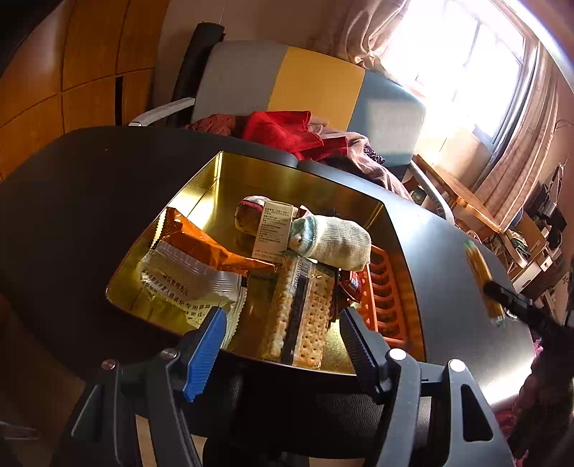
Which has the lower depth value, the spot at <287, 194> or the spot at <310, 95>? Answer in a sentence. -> It looks like the spot at <287, 194> is nearer.
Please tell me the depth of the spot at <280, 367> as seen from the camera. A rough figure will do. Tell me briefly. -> Around 128mm.
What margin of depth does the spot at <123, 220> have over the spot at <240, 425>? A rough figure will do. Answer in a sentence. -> The spot at <123, 220> sits 109mm further back.
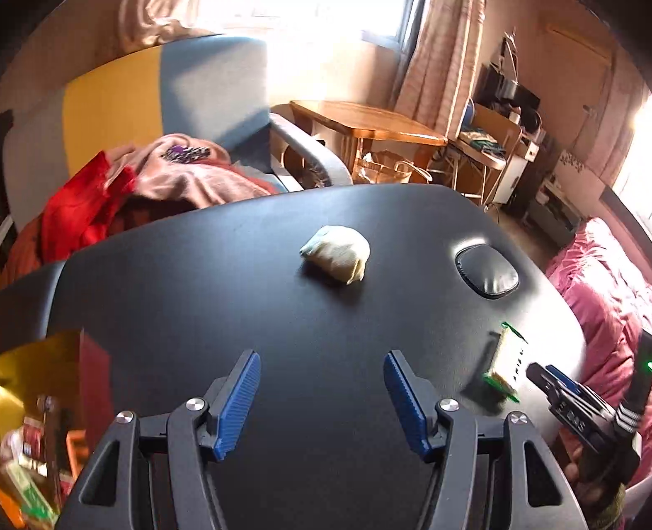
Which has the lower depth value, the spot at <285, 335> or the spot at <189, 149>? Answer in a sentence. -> It looks like the spot at <285, 335> is nearer.
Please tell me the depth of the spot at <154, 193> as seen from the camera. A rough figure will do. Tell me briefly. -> Around 425mm.
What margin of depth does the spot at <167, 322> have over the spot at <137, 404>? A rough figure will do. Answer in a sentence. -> The spot at <167, 322> sits 69mm further back.
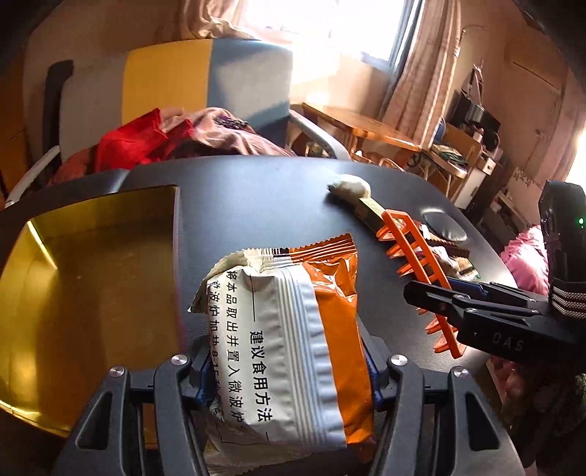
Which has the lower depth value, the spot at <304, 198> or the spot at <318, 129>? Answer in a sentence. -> It looks like the spot at <304, 198> is nearer.
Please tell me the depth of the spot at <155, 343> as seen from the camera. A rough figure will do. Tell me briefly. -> Around 170mm.
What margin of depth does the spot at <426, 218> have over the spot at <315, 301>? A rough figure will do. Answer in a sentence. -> The spot at <426, 218> sits 369mm further back.
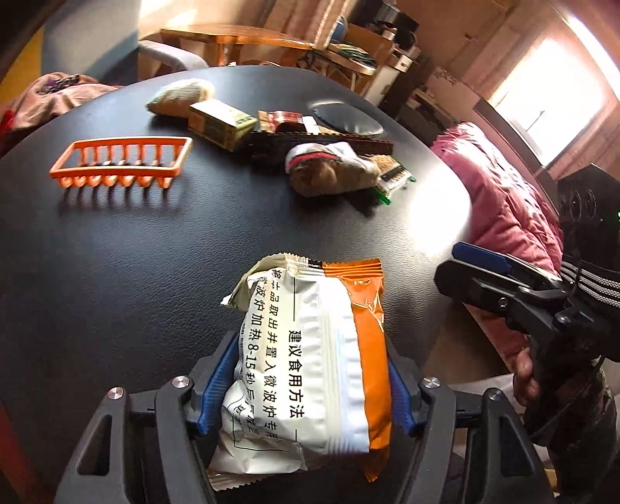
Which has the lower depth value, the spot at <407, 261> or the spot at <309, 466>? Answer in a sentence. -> It looks like the spot at <309, 466> is nearer.
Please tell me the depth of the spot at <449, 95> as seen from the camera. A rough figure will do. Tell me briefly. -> Around 1548mm.
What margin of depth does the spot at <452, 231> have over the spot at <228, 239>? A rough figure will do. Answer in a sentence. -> The spot at <452, 231> sits 127mm further back.
